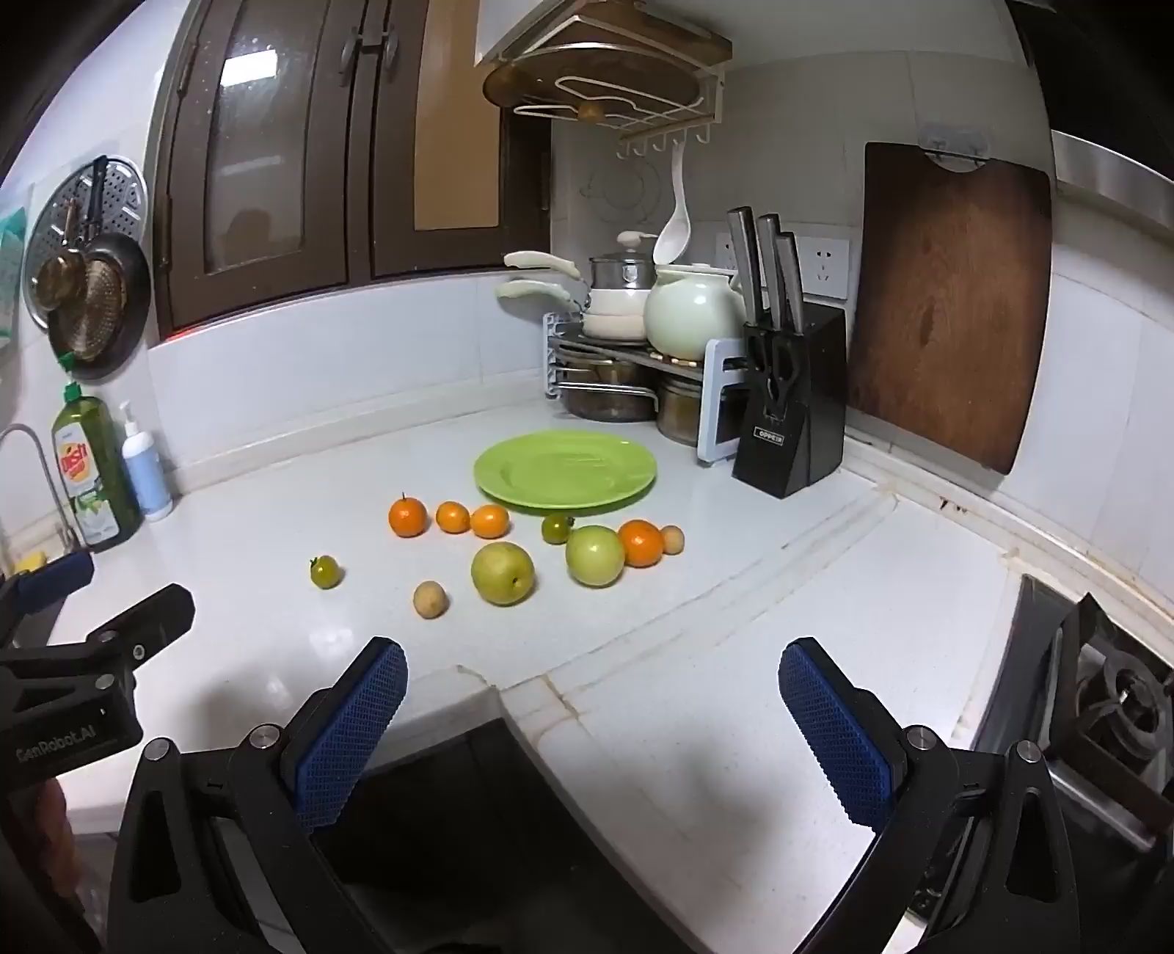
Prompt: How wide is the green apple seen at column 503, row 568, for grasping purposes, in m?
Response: It measures about 0.048m.

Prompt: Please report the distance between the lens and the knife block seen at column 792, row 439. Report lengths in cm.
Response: About 47.7cm.

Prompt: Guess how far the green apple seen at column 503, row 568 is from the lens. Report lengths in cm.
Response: 32.7cm from the camera.

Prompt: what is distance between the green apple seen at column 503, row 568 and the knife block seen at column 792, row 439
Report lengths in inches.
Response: Around 13.8in.

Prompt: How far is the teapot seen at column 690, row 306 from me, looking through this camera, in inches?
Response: Roughly 20.3in.

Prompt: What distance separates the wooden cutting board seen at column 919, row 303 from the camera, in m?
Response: Estimated at 0.410m.

